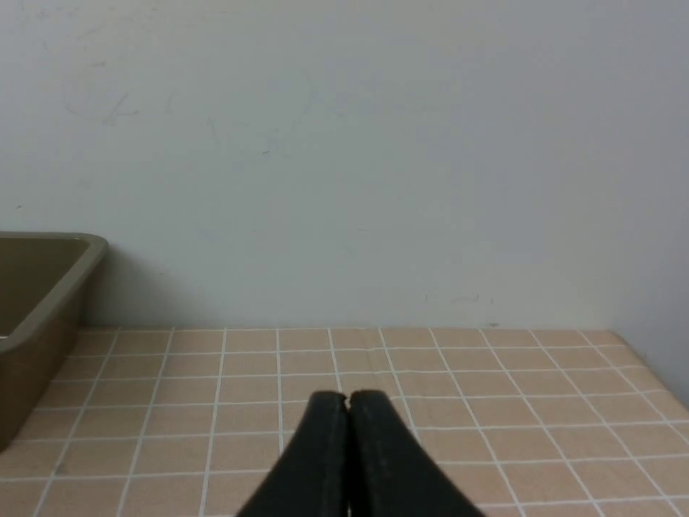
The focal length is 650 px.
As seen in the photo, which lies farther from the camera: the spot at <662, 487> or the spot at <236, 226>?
The spot at <236, 226>.
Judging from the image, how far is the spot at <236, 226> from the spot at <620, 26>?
0.348 meters.
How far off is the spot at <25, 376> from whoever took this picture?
0.416 meters.
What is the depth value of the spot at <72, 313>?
0.510 meters.
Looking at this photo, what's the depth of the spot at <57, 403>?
0.469 meters.
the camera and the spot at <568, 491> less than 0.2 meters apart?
No.
